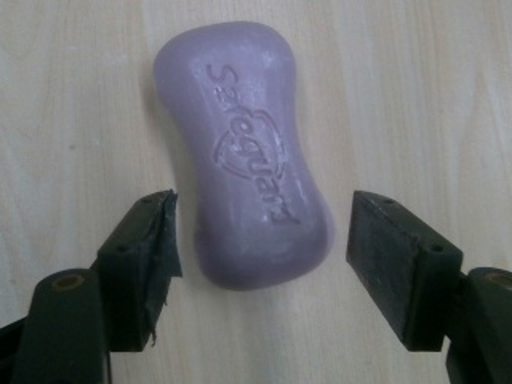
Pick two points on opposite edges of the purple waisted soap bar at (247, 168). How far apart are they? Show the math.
Real size: about 9.0 cm
Edges: (213, 26), (276, 284)
Apparent size = sqrt((276 - 213)^2 + (284 - 26)^2) = 266 px
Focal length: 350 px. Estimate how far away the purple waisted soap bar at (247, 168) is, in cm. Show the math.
Distance from the camera = focal length * real size / apparent size = 350 * 9.0 / 266 = 11.8 cm
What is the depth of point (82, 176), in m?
0.133
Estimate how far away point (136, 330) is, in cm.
6.9
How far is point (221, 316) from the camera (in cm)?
14.2
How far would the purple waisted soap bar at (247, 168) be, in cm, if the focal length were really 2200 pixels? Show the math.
Distance from the camera = focal length * real size / apparent size = 2200 * 9.0 / 266 = 74.4 cm
